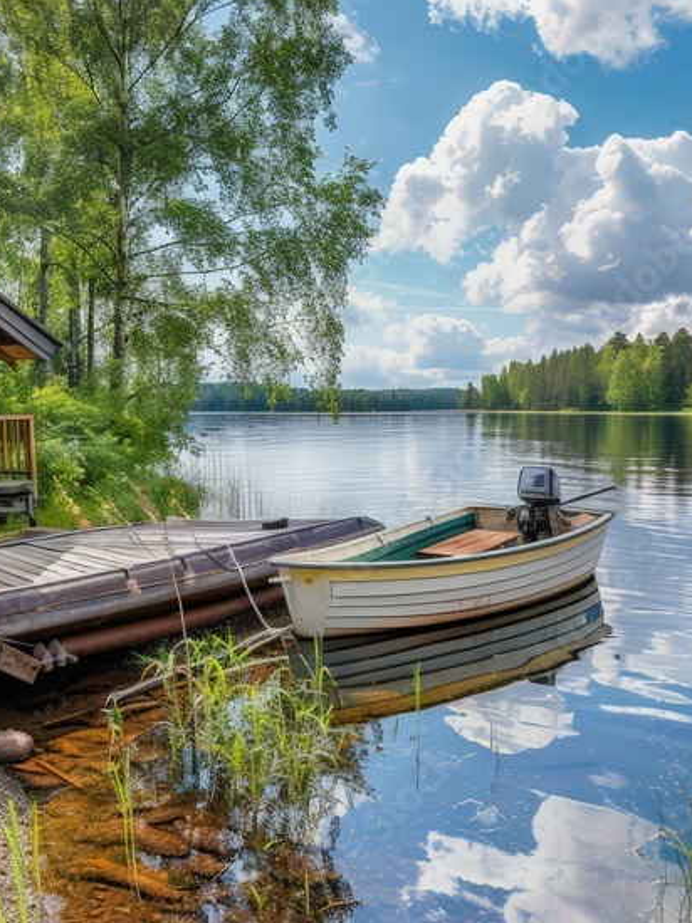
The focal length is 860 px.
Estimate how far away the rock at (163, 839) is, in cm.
498.0
